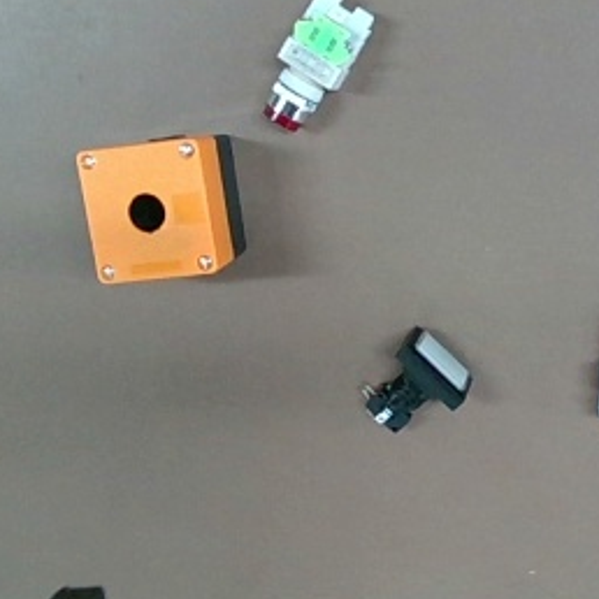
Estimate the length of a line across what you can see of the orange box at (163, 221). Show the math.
Actual size ≈ 7.6 cm
Opposite edges: (152, 142), (171, 278)
Size in pixels = √((171 − 152)² + (278 − 142)²) = 137 px
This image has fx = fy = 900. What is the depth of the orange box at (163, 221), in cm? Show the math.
Distance from the camera = focal length × actual size / size in pixels = 900 × 7.6 / 137 = 49.9 cm
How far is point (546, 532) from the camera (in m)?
0.596
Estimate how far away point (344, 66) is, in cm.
52.2
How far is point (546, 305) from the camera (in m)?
0.566
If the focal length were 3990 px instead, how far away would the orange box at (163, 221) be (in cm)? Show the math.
Distance from the camera = focal length × actual size / size in pixels = 3990 × 7.6 / 137 = 221.3 cm
